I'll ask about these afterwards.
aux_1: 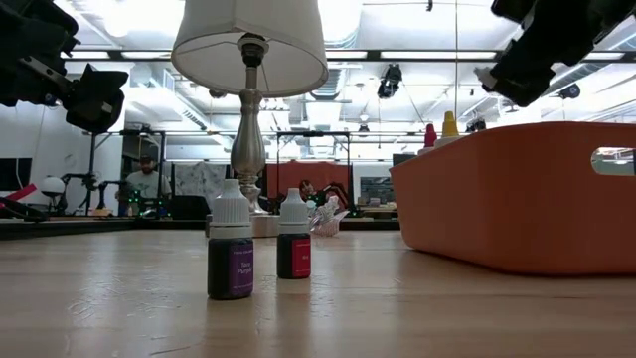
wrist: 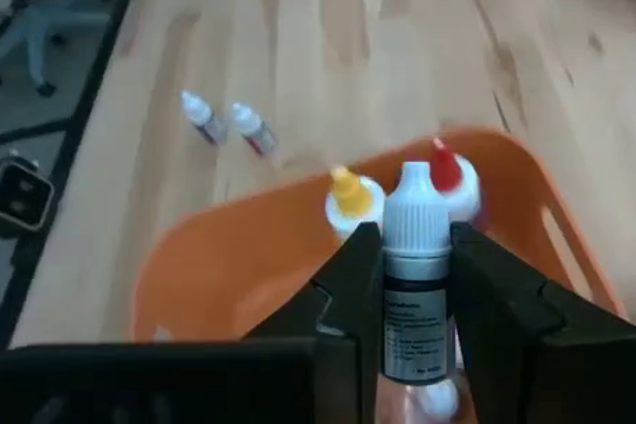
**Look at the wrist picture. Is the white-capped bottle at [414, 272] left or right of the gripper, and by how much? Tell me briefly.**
4 mm to the left.

